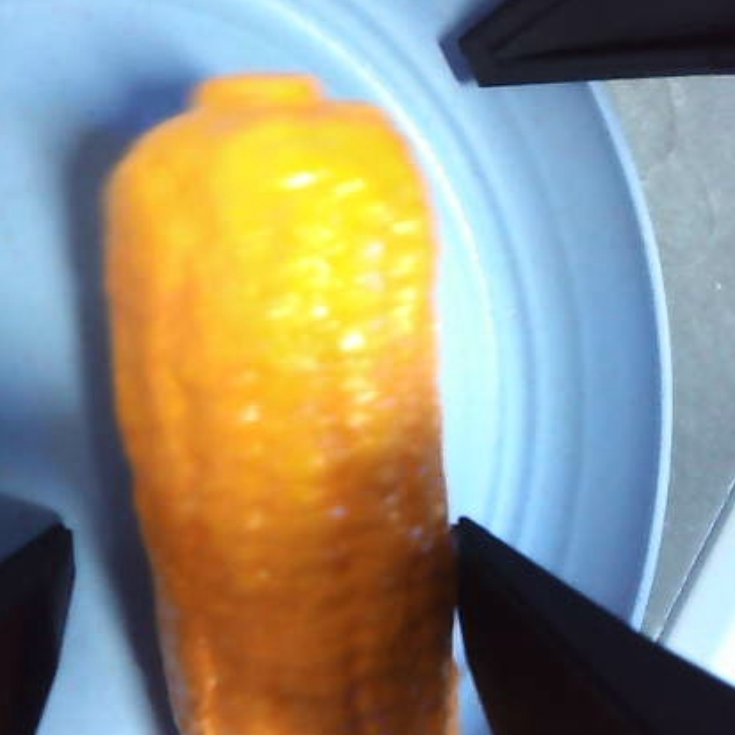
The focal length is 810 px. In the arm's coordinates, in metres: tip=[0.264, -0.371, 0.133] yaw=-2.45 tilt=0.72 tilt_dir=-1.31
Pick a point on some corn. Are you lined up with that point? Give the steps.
Corn: at (287, 454)
Where the gripper would land if lowered vertically: (270, 544)
Offset right in the image ≈ -0.005 m (as if seen from straight overhead; perspective puts the point's pixel right of the landing spot)
Offset up in the image ≈ 0.009 m
Image right, in the arm's axes = (cos(yaw), sin(yaw)) = (cos(-2.45), sin(-2.45)) = (-0.770, -0.638)
Image up, in the arm's axes = (-sin(yaw), cos(yaw)) = (0.638, -0.770)
Move = offset right * image right + offset up * image up = -0.005 * (-0.770, -0.638) + 0.009 * (0.638, -0.770) = (0.010, -0.004) m
Goal = tip + move = (0.264, -0.371) + (0.010, -0.004) = (0.274, -0.375) m
Length of the move = sqrt(0.010^2 + (-0.004)^2) = 0.011 m
Lined up (within 0.02 m)? 0.011 < 0.02, so yes
